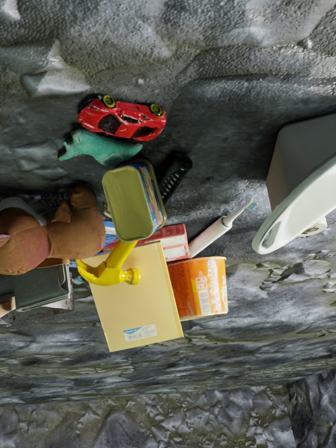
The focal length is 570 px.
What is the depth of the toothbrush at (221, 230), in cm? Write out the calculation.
Opposite edges: (189, 252), (253, 200)
Actual size across the view ≈ 14.8 cm
Apparent size = sqrt((253 - 189)^2 + (252 - 200)^2) = 82 px
Depth = focal length * actual size / apparent size = 570 * 14.8 / 82 = 102.9 cm
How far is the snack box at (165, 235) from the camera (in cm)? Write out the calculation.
Opposite edges: (102, 252), (187, 236)
Actual size across the view ≈ 15.5 cm
Apparent size = sqrt((187 - 102)^2 + (252 - 236)^2) = 86 px
Depth = focal length * actual size / apparent size = 570 * 15.5 / 86 = 102.7 cm
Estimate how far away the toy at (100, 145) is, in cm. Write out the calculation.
Opposite edges: (63, 142), (139, 151)
Actual size across the view ≈ 9.7 cm
Apparent size = sqrt((139 - 63)^2 + (151 - 142)^2) = 77 px
Depth = focal length * actual size / apparent size = 570 * 9.7 / 77 = 71.8 cm
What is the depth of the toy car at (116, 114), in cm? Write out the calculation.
Opposite edges: (78, 110), (165, 125)
Actual size across the view ≈ 10.4 cm
Apparent size = sqrt((165 - 78)^2 + (125 - 110)^2) = 88 px
Depth = focal length * actual size / apparent size = 570 * 10.4 / 88 = 67.4 cm
